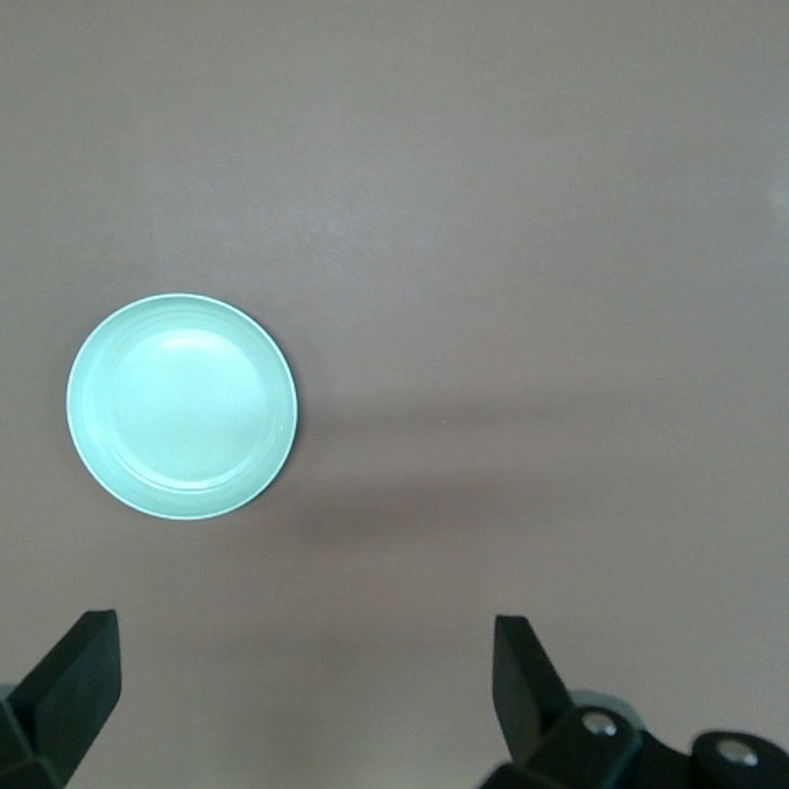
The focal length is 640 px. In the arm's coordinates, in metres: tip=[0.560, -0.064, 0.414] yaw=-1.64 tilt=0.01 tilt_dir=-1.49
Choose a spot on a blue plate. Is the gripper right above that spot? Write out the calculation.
Blue plate: pixel (179, 398)
Going straight down, the gripper lands at: (335, 410)
Offset right in the picture ≈ -0.139 m
Offset up in the picture ≈ 0.013 m
Picture right, in the arm's axes = (cos(yaw), sin(yaw)) = (cos(-1.64), sin(-1.64)) = (-0.069, -0.998)
Picture up, in the arm's axes = (-sin(yaw), cos(yaw)) = (0.998, -0.069)
Move = offset right × picture right + offset up × picture up = -0.139 × (-0.069, -0.998) + 0.013 × (0.998, -0.069) = (0.023, 0.138) m
Goal = tip + move = (0.560, -0.064) + (0.023, 0.138) = (0.583, 0.074) m
Distance to move = √(0.023² + 0.138²) = 0.140 m
Lined up (within 0.02 m)? 0.140 ≥ 0.02, so no
